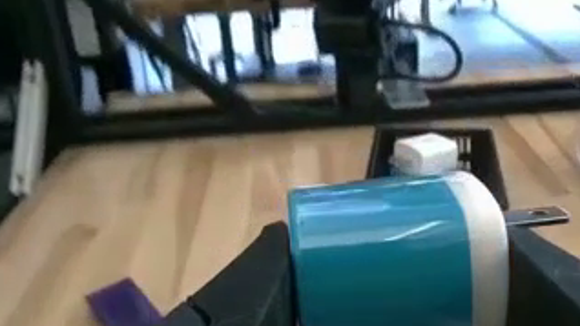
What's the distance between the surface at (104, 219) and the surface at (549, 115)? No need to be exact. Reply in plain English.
~524 mm

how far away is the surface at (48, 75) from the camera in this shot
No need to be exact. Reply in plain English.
It's about 700 mm away.

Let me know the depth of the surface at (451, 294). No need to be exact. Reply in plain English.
It's 91 mm away.

